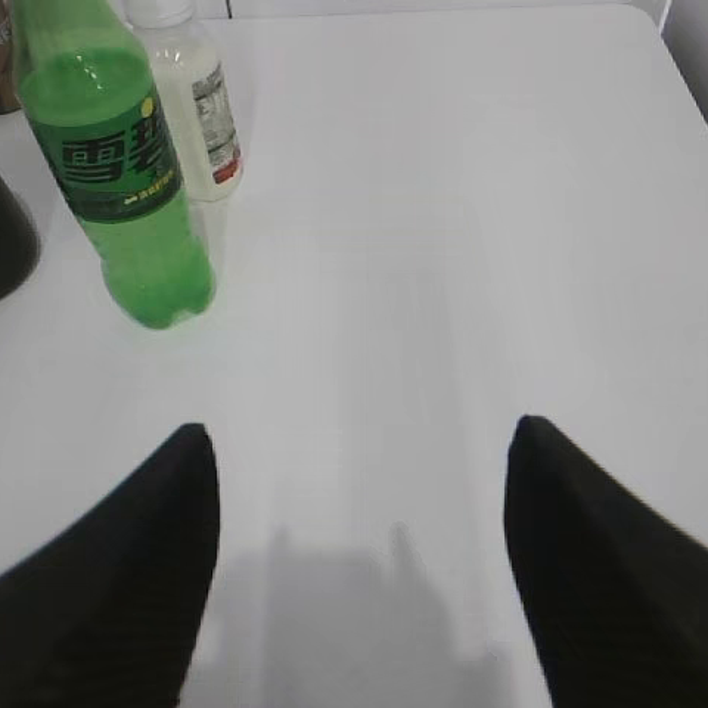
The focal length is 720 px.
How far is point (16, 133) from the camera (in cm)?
51.2
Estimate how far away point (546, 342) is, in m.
0.380
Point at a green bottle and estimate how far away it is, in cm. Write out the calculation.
Position in the image: (84, 81)
Endpoints: (55, 174), (169, 139)
Size in the image = √((169 − 55)² + (174 − 139)²) = 119 px
Physical size ≈ 4.9 cm
Depth = focal length × physical size / size in the image = 720 × 4.9 / 119 = 29.6 cm
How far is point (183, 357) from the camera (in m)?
0.385
